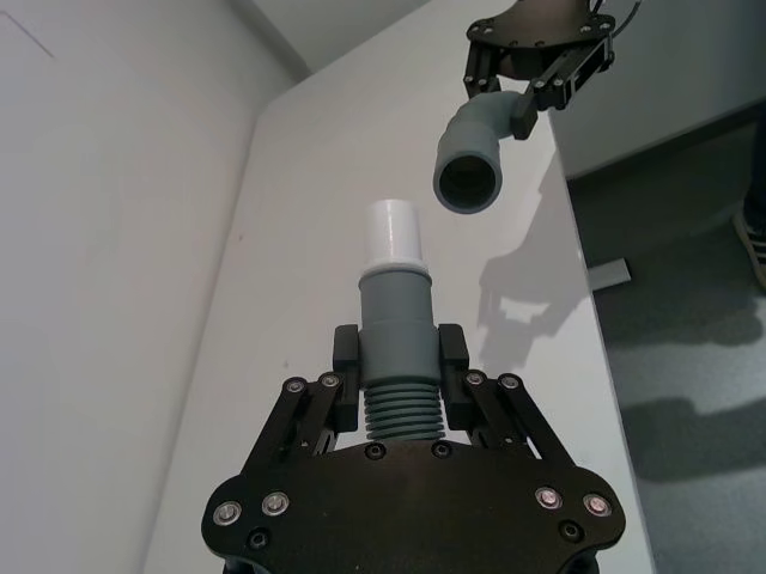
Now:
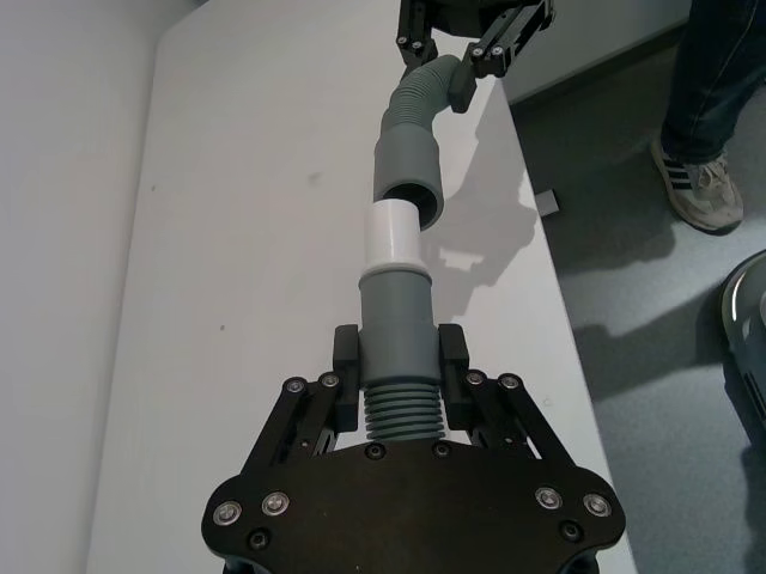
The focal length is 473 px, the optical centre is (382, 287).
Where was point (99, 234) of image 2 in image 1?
[193, 273]
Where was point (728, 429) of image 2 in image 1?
out of view
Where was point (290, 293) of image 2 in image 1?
hidden
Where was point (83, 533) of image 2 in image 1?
[145, 543]
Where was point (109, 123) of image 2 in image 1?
[212, 179]
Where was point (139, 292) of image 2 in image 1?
[220, 325]
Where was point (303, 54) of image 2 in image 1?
[383, 124]
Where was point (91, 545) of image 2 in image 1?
[152, 555]
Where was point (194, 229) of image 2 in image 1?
[274, 272]
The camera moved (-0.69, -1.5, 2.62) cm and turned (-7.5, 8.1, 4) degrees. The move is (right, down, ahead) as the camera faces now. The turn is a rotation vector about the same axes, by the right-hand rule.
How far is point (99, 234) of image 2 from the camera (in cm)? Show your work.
In image 1: (193, 273)
Lens distortion: small
Without the rotation = (193, 273) rotated by (7.5, -8.1, -4) degrees = (105, 224)
Disparity in y = 224 − 234 = -10 px
Pixels from centre = 224 − 287 = -63 px
Depth = (focal length × move down − pixels from centre × move ahead) / disparity = (473 × (-1.5) − (-63) × 2.62) / (-10) = (-709.5 − (-165.06)) / (-10) = -544.44 / (-10) = 54.4 cm
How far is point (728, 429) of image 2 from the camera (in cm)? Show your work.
In image 1: out of view, so can't triangulate
Estimated depth ≈ 78.8 cm
